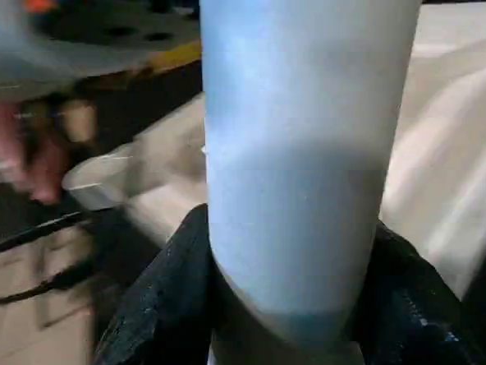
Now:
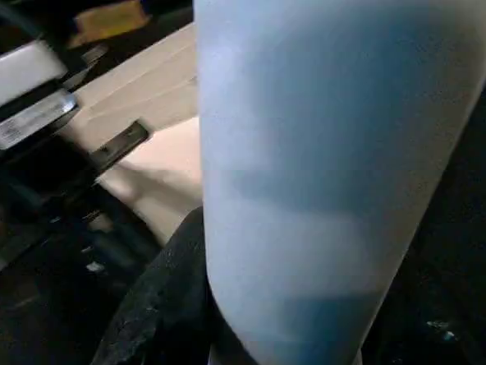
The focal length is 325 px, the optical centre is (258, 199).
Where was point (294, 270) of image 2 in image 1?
out of view
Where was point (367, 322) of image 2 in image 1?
on the gripper
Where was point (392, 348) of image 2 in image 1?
on the gripper
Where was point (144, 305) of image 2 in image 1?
on the gripper
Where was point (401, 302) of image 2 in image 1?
on the gripper
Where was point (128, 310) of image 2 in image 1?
on the gripper
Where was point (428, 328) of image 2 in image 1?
on the gripper
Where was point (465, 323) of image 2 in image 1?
on the gripper
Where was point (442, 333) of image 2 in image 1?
on the gripper
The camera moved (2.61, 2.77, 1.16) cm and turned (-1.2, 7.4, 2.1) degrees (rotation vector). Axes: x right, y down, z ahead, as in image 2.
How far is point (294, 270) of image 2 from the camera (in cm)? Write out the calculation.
Same point in image 1: out of view, so can't triangulate
Depth ~ 5.9 cm
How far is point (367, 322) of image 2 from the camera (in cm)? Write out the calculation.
Same point in image 1: it moves with the camera, so can't triangulate
Depth ~ 7.0 cm
